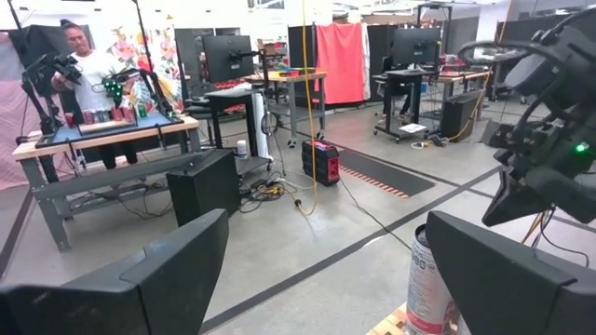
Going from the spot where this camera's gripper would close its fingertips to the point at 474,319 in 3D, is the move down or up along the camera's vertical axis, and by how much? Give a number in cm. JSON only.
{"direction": "down", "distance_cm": 2.2}

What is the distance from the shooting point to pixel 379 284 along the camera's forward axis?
1.820 m

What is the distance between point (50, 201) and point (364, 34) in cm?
505.3

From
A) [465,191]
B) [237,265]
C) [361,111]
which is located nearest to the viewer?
[237,265]

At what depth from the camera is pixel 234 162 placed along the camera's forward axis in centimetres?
261.5

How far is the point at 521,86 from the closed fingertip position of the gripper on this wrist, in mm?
358

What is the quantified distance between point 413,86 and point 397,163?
140.5cm

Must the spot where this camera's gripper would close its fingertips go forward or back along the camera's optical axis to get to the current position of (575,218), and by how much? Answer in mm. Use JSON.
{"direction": "forward", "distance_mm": 187}

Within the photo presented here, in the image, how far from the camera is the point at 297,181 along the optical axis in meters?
3.214

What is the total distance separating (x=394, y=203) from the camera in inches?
106.23

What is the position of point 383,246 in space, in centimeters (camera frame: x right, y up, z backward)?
(58.9, -54.2, -215.1)

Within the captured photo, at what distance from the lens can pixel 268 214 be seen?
8.723 feet

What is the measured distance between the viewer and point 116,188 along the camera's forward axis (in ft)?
8.625

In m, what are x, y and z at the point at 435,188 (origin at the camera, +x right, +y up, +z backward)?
(1.305, -0.176, -2.912)

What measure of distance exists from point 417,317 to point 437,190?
275.4 centimetres

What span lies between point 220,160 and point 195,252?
2.401 m

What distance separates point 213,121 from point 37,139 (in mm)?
1396

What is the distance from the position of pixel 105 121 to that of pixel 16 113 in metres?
1.665

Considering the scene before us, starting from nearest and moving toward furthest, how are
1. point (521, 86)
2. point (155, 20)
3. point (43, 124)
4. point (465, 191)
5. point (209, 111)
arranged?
point (521, 86) < point (43, 124) < point (465, 191) < point (209, 111) < point (155, 20)

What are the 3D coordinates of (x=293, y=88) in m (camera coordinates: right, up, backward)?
(-0.092, 1.095, -4.058)

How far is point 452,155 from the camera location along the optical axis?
3.619m

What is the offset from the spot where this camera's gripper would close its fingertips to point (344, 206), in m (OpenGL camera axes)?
(0.377, -0.301, -2.586)

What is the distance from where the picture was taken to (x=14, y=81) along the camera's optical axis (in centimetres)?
319.8

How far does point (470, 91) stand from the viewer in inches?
167.88

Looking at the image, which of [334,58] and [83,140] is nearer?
[83,140]

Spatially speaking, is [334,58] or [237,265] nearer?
[237,265]
